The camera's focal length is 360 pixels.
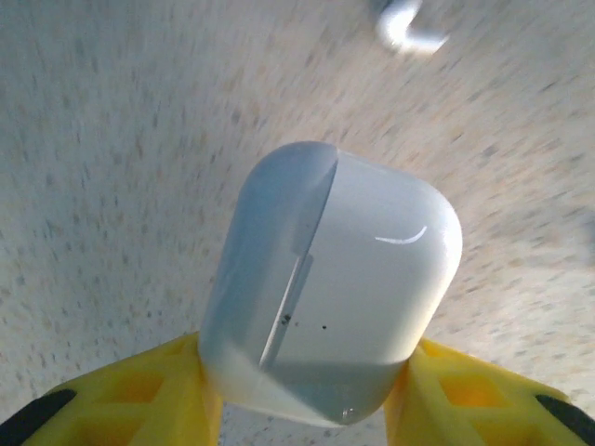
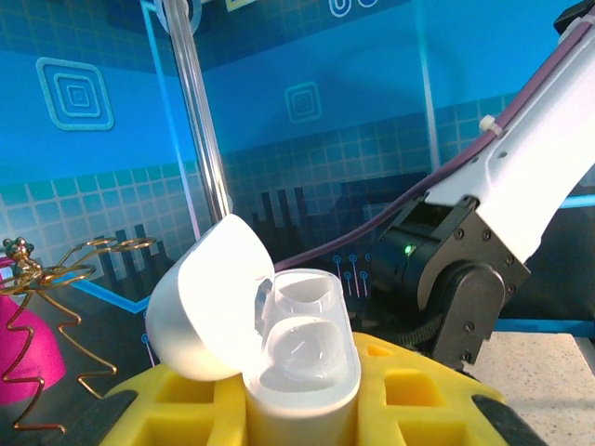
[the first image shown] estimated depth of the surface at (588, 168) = 6.4 inches
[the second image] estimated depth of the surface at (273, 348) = 2.7 inches
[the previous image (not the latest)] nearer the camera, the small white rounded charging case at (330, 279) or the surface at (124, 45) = the small white rounded charging case at (330, 279)
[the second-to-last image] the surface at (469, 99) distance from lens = 6.5 inches
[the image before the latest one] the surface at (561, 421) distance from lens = 2.2 inches
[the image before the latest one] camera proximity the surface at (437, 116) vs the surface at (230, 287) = the surface at (230, 287)
